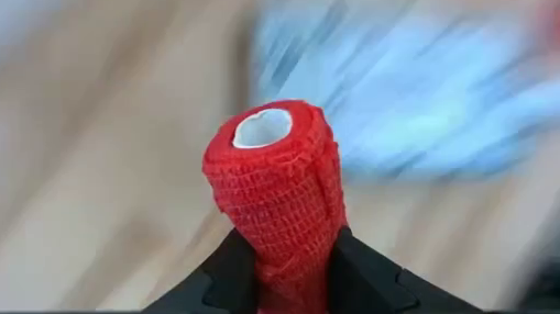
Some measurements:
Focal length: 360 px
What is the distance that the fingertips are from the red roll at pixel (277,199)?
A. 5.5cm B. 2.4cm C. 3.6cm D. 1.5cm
C. 3.6cm
